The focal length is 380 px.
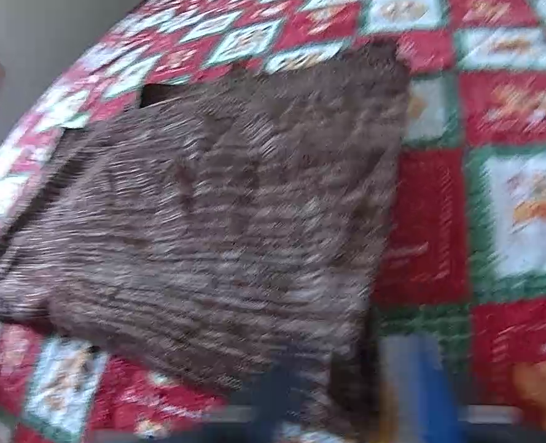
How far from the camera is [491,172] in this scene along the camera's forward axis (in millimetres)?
170

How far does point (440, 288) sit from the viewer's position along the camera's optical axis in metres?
0.141

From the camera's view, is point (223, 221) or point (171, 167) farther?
point (171, 167)

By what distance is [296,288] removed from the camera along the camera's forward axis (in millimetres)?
157

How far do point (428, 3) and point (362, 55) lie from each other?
176 mm

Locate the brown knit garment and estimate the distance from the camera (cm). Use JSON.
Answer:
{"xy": [227, 215], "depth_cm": 21.2}

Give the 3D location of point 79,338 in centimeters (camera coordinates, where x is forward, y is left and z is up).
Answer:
(21.6, 13.0, -7.1)

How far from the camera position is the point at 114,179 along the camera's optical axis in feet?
0.982

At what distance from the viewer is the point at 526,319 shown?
11.6 centimetres

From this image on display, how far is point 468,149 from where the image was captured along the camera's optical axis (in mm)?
186

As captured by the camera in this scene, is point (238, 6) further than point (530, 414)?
Yes

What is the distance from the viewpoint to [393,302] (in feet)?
0.477

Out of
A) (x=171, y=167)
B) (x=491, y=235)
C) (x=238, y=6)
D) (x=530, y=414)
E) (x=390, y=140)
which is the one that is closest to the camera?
(x=530, y=414)

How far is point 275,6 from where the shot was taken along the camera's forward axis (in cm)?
48.2

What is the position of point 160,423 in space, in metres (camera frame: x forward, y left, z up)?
(0.158, 0.058, -0.093)

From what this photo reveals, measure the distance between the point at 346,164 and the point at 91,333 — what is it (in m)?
0.177

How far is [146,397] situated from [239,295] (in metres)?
0.075

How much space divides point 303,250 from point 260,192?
0.053 metres
